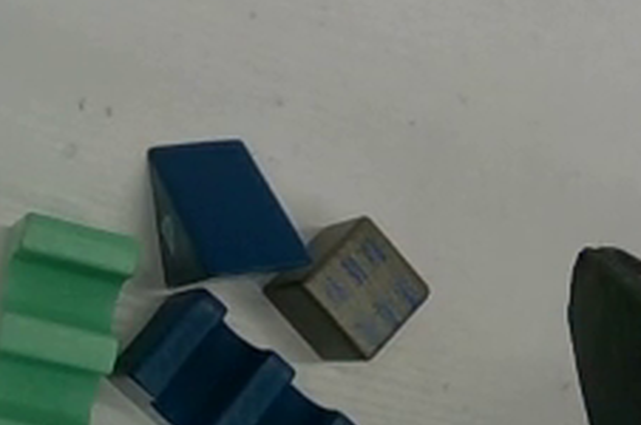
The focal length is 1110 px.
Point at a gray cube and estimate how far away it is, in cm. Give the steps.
Location: (347, 284)
Edge pixels: (302, 338), (392, 248)
Size in the image = sqrt((392 - 302)^2 + (338 - 248)^2) = 127 px
True size: about 3.8 cm
Distance from the camera = focal length * true size / size in the image = 1110 * 3.8 / 127 = 33.2 cm
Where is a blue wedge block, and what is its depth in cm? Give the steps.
Location: (219, 205)
Edge pixels: (154, 218), (281, 205)
Size in the image = sqrt((281 - 154)^2 + (218 - 205)^2) = 128 px
True size: about 3.6 cm
Distance from the camera = focal length * true size / size in the image = 1110 * 3.6 / 128 = 31.2 cm
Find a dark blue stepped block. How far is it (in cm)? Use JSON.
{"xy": [233, 400], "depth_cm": 28.6}
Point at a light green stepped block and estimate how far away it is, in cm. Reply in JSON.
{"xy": [49, 344], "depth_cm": 27.1}
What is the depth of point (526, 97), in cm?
37.3
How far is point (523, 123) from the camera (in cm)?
37.1
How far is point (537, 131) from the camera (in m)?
0.372
